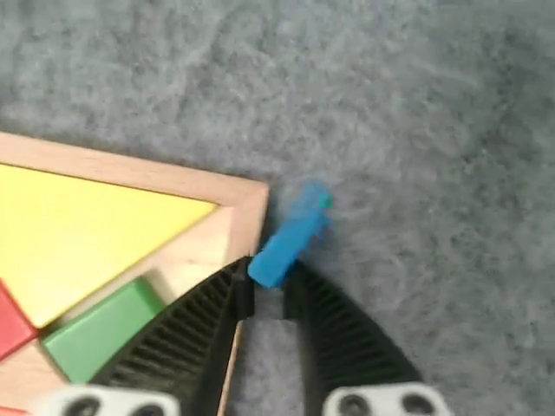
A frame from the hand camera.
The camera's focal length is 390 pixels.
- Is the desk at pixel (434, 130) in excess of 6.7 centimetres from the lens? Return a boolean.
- true
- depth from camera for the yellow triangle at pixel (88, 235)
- 12.9 centimetres
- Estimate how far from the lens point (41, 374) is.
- 13.0 centimetres
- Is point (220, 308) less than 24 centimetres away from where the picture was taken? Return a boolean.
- true
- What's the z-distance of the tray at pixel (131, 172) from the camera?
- 12.8 centimetres
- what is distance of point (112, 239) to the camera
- 12.9 centimetres
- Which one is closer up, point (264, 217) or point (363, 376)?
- point (363, 376)
